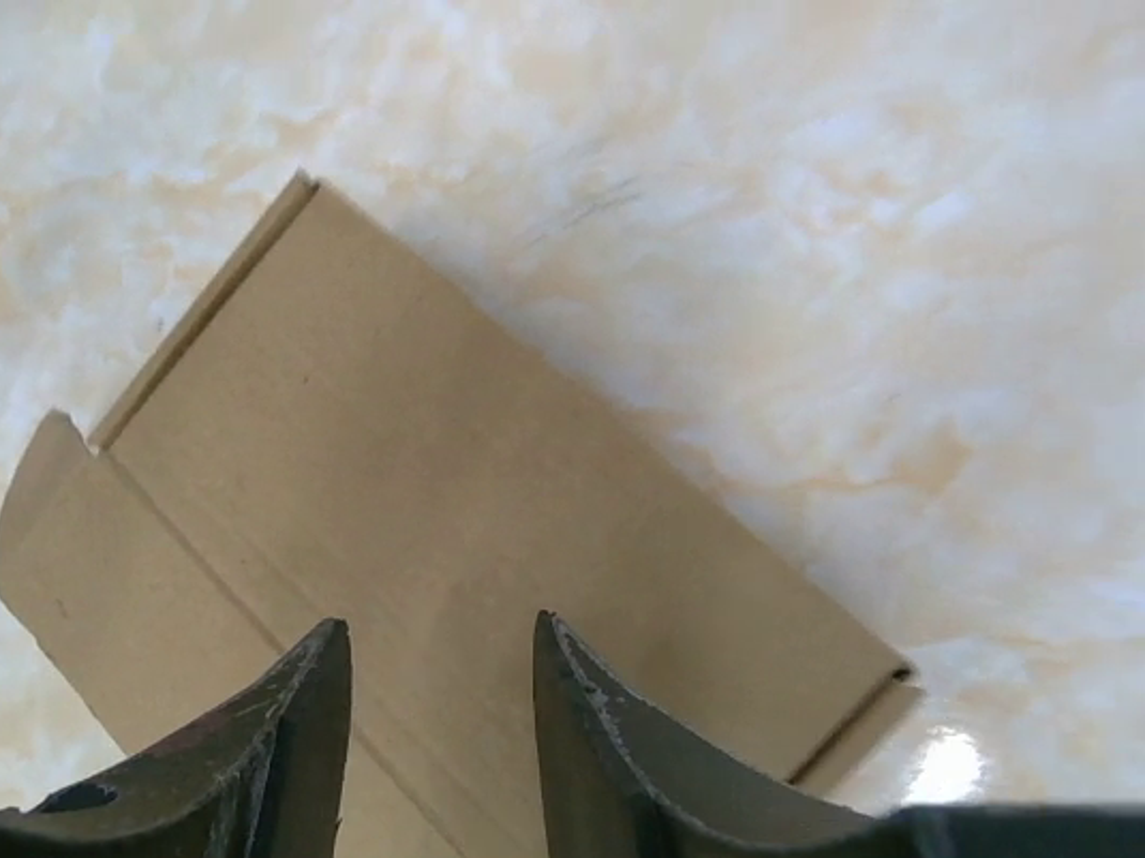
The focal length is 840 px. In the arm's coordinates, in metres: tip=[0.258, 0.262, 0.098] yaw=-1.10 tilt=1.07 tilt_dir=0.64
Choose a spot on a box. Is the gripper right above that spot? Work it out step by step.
Box: at (339, 443)
Going straight down, the gripper lands at: (491, 640)
Error right in the image ≈ -0.036 m
Error up in the image ≈ 0.045 m
Image right, in the arm's axes = (cos(yaw), sin(yaw)) = (cos(-1.10), sin(-1.10)) = (0.454, -0.891)
Image up, in the arm's axes = (-sin(yaw), cos(yaw)) = (0.891, 0.454)
Move = error right * image right + error up * image up = -0.036 * (0.454, -0.891) + 0.045 * (0.891, 0.454) = (0.024, 0.053) m
Target = tip + move = (0.258, 0.262) + (0.024, 0.053) = (0.282, 0.315) m
Length of the move = sqrt(0.024^2 + 0.053^2) = 0.058 m
Lined up (within 0.02 m)? 0.058 >= 0.02, so no
